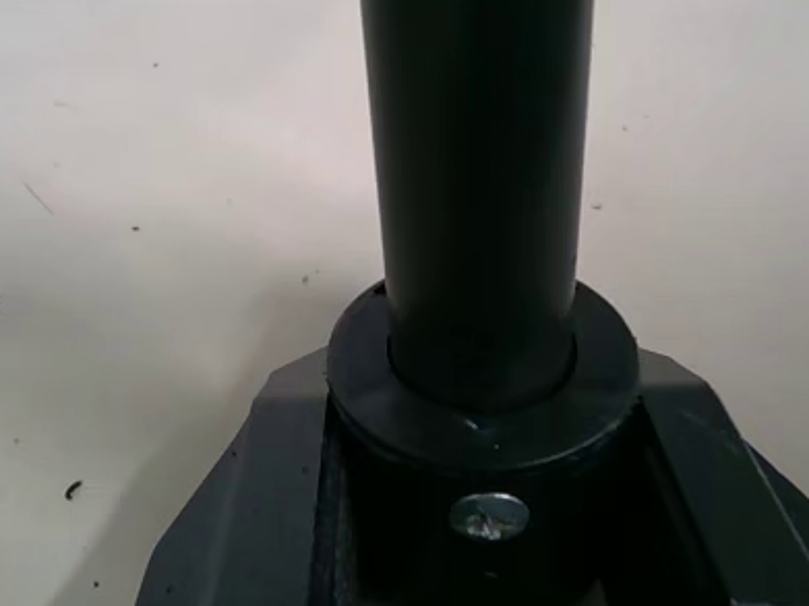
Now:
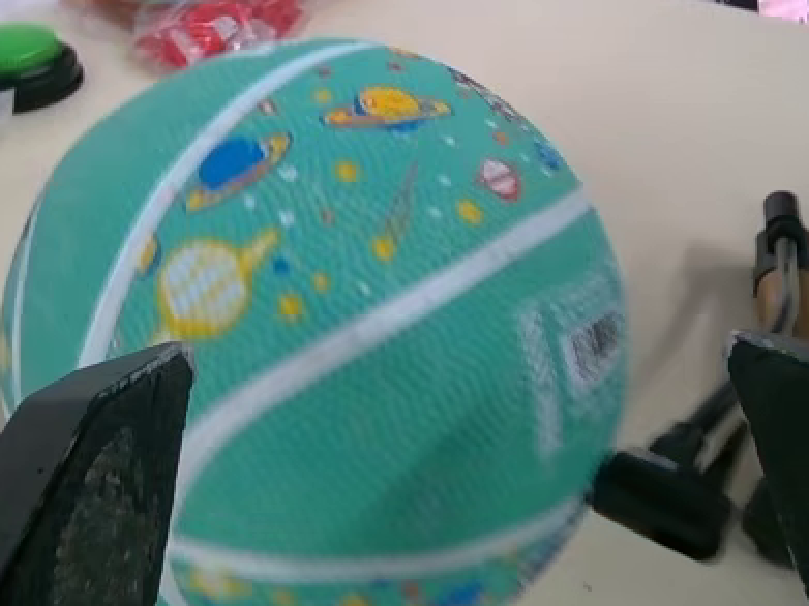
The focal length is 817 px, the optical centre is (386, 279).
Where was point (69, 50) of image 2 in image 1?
out of view
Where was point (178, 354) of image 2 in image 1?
on the gripper
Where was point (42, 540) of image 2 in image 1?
on the gripper
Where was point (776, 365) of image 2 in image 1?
on the gripper
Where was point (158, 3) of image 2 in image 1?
out of view
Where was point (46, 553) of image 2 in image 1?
on the gripper
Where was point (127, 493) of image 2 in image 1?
on the gripper
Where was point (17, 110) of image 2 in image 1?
out of view
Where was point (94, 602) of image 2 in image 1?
on the gripper
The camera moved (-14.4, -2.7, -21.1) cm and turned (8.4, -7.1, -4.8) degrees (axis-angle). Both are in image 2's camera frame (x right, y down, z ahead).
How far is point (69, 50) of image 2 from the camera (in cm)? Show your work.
Same point in image 1: out of view, so can't triangulate
Depth ≈ 52.5 cm
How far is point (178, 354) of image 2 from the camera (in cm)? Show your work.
Same point in image 1: it moves with the camera, so can't triangulate
Depth ≈ 9.7 cm
